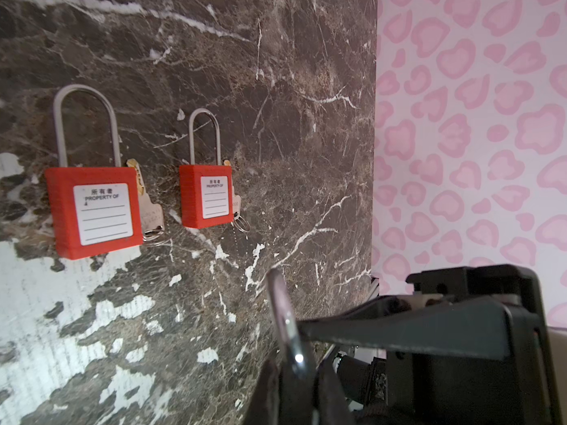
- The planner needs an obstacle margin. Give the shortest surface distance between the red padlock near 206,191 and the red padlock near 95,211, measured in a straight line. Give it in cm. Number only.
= 4.2
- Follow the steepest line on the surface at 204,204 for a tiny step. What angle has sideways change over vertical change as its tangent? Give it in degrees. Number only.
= 85
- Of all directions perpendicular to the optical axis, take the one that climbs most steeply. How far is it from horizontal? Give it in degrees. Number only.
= 56
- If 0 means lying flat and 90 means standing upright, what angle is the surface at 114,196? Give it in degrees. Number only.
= 1
